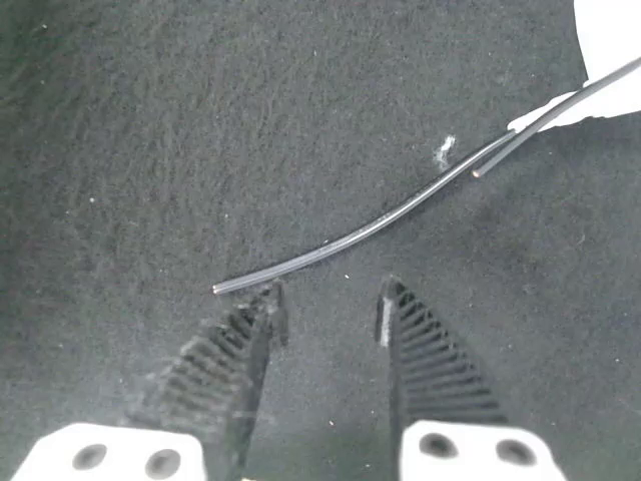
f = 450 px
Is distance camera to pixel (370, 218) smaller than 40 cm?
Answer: yes
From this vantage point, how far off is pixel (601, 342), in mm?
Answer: ~194 mm
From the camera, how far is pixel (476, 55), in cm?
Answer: ~17.2 cm
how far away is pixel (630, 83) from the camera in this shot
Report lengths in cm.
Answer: ~17.0 cm
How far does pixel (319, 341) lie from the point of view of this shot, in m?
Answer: ~0.184 m
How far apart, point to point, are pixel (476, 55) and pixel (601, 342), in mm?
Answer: ~130 mm
